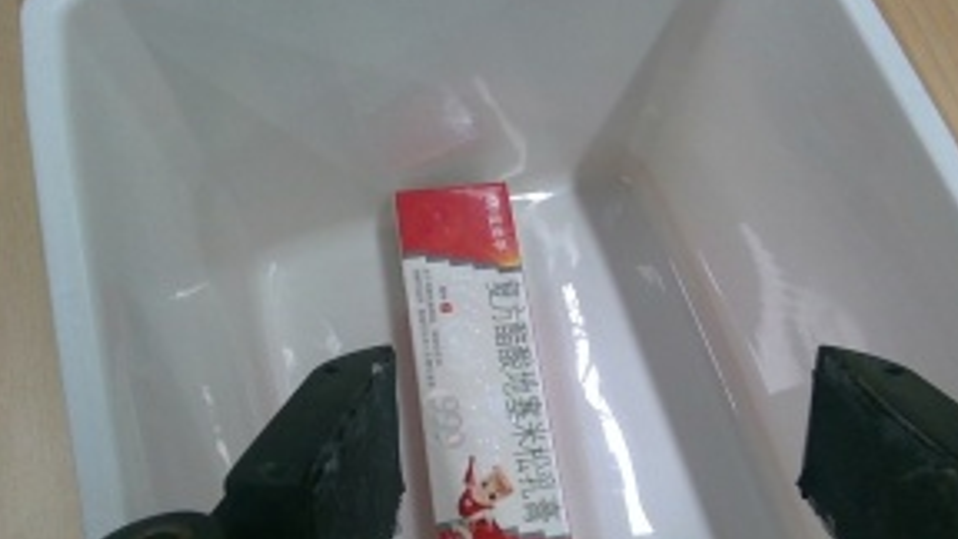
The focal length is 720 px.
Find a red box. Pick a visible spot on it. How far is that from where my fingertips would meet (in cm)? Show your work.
Where the fingertips would meet: pixel (597, 411), depth ≈ 11.2 cm
Red box: pixel (487, 394), depth ≈ 23.0 cm
Forward = object depth - fingertip depth = 23.0 - 11.2 = 11.8 cm
Right of the fingertips ≈ -2.5 cm
Down from the fingertips ≈ 0.3 cm
Straight-line distance = sqrt(forward^2 + right^2 + down^2) = sqrt(11.8^2 + (-2.5)^2 + 0.3^2) = 12.1 cm
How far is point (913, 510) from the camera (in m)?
0.08
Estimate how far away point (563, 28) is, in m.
0.21
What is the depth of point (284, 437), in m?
0.08
